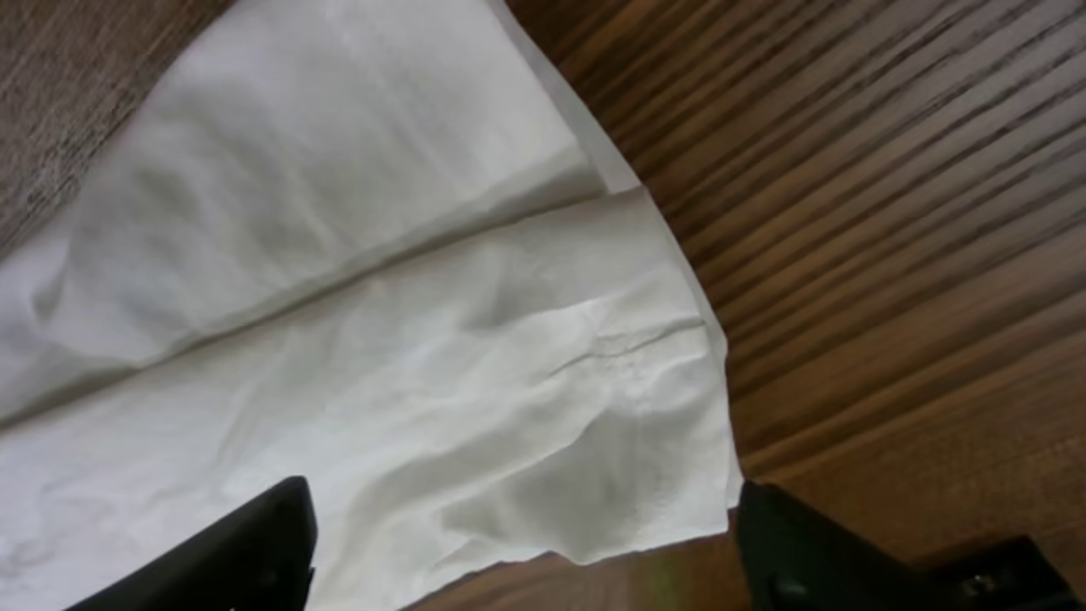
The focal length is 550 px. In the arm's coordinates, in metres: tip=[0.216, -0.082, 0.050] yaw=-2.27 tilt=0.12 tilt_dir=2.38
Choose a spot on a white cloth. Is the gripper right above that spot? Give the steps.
White cloth: pixel (484, 392)
Where the gripper would land: (540, 340)
Offset right in the image ≈ -0.015 m
Offset up in the image ≈ -0.019 m
Image right, in the arm's axes = (cos(yaw), sin(yaw)) = (cos(-2.27), sin(-2.27)) = (-0.644, -0.765)
Image up, in the arm's axes = (-sin(yaw), cos(yaw)) = (0.765, -0.644)
Move = offset right × image right + offset up × image up = -0.015 × (-0.644, -0.765) + (-0.019) × (0.765, -0.644) = (-0.005, 0.024) m
Goal = tip + move = (0.216, -0.082) + (-0.005, 0.024) = (0.211, -0.058) m
Length of the move = √((-0.005)² + 0.024²) = 0.025 m
Lined up (within 0.02 m)? 0.025 ≥ 0.02, so no
